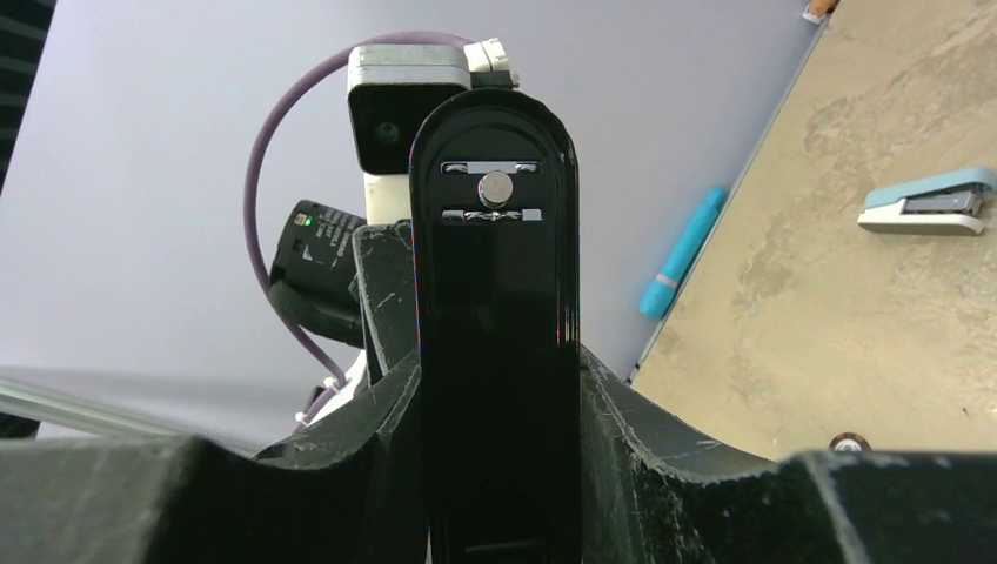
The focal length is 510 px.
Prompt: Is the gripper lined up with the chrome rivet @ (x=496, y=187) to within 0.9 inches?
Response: No

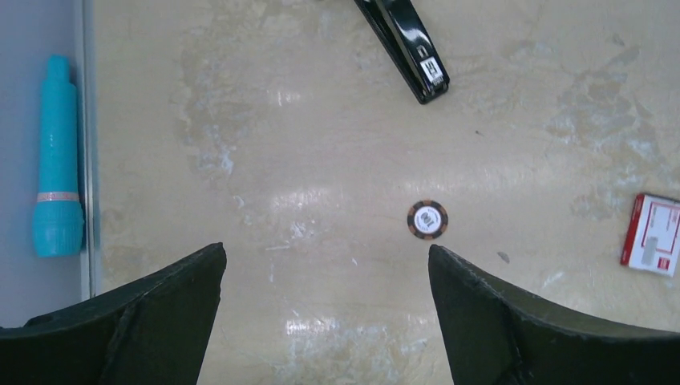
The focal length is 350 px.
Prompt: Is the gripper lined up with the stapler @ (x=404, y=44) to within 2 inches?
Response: No

